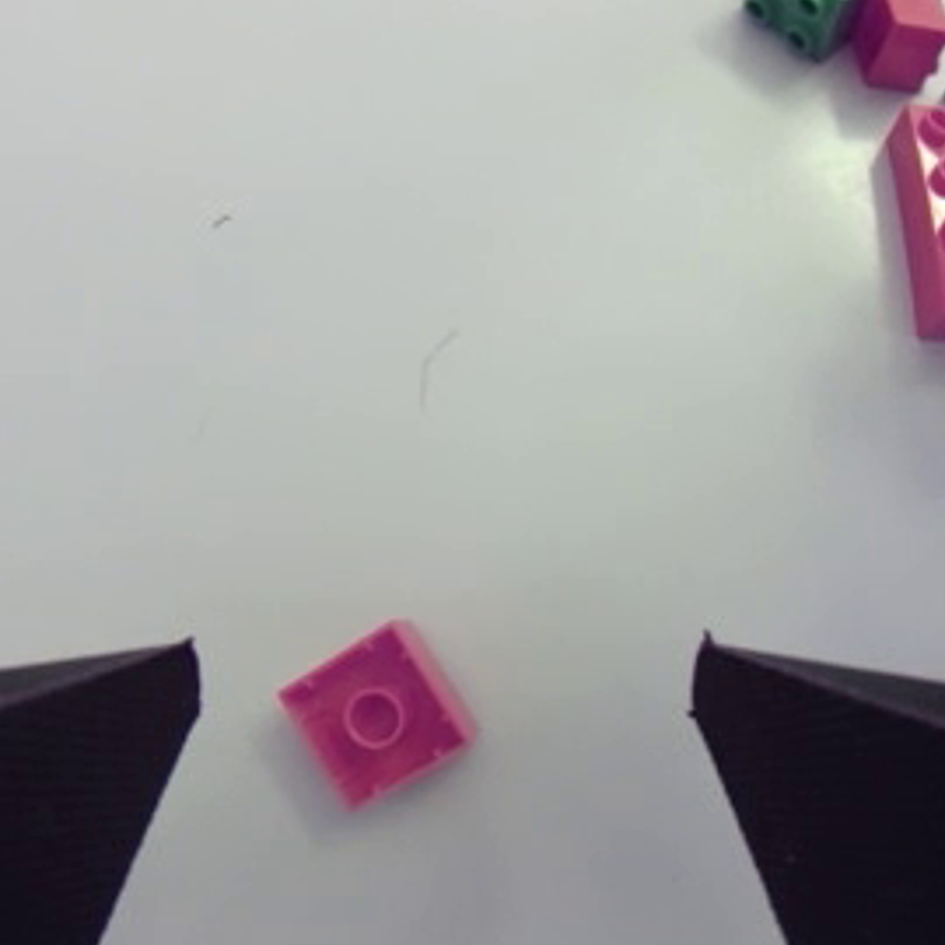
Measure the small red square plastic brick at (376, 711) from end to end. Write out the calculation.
Actual span: about 3.0 cm
Edge pixels: (342, 656), (414, 771)
Apparent span = sqrt((414 - 342)^2 + (771 - 656)^2) = 136 px
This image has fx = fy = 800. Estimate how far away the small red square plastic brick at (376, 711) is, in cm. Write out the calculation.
Distance = focal length * actual span / apparent span = 800 * 3.0 / 136 = 17.6 cm
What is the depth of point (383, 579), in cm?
19.0
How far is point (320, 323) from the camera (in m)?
0.206
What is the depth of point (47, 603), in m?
0.204
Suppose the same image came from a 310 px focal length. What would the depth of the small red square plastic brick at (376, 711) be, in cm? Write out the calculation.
Distance = focal length * actual span / apparent span = 310 * 3.0 / 136 = 6.8 cm
